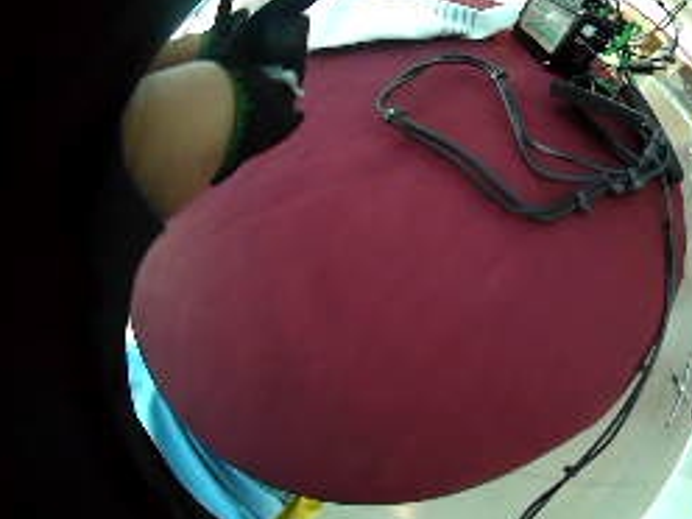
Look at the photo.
Q1. Which has the larger distance to the camera, pixel (344, 87) or pixel (590, 286)?
A1. pixel (344, 87)

Q2. Camera-to-pixel (389, 96) range?
A2. approx. 14.0 centimetres

Q3. Which is more close to camera, pixel (361, 394) or pixel (308, 207)?
A3. pixel (361, 394)

Q4. Depth of pixel (445, 179) from the viewer?
A4. approx. 12.1 centimetres

